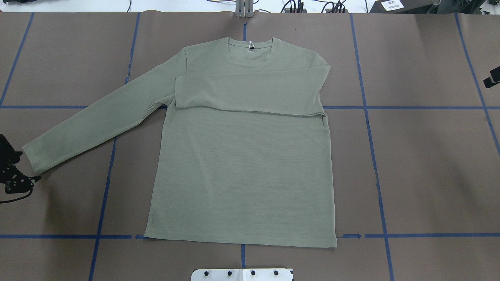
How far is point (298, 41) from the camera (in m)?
0.99
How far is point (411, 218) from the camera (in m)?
0.79
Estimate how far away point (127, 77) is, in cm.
93.5
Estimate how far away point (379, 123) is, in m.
0.89
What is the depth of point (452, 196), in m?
0.80
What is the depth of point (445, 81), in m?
0.94
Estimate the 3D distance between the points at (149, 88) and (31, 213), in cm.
49.4
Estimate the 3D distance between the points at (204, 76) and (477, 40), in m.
1.01
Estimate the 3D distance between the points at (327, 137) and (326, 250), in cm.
33.3
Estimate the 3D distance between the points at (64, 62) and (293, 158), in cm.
85.3
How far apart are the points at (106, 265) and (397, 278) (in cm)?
77.7
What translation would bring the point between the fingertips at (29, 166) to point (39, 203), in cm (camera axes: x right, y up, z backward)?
3.4, -10.6, 0.7
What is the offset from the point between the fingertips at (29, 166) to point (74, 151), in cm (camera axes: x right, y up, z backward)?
10.4, 4.3, -3.7
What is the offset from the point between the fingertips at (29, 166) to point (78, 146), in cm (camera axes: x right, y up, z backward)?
11.2, 5.8, -4.8
